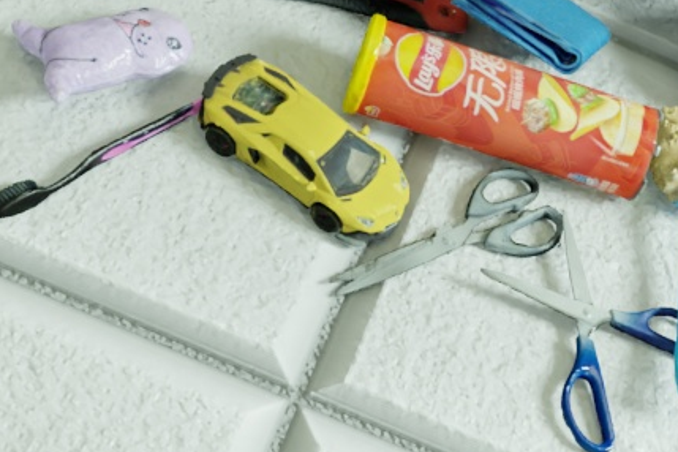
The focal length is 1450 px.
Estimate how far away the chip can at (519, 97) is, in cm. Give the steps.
Opposite edges: (355, 61), (651, 160)
Actual size parallel to the image plane ≈ 21.7 cm
Apparent size = sqrt((651 - 355)^2 + (160 - 61)^2) = 312 px
Depth = focal length * actual size / apparent size = 1450 * 21.7 / 312 = 100.8 cm
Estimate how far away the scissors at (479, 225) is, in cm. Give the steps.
Opposite edges: (332, 277), (563, 230)
Actual size parallel to the image plane ≈ 15.5 cm
Apparent size = sqrt((563 - 332)^2 + (277 - 230)^2) = 236 px
Depth = focal length * actual size / apparent size = 1450 * 15.5 / 236 = 95.2 cm
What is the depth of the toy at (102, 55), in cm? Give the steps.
Opposite edges: (22, 48), (189, 32)
Actual size parallel to the image plane ≈ 11.0 cm
Apparent size = sqrt((189 - 22)^2 + (48 - 32)^2) = 168 px
Depth = focal length * actual size / apparent size = 1450 * 11.0 / 168 = 94.9 cm
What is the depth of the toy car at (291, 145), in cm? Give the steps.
Opposite edges: (206, 81), (400, 221)
Actual size parallel to the image plane ≈ 15.6 cm
Apparent size = sqrt((400 - 206)^2 + (221 - 81)^2) = 239 px
Depth = focal length * actual size / apparent size = 1450 * 15.6 / 239 = 94.6 cm
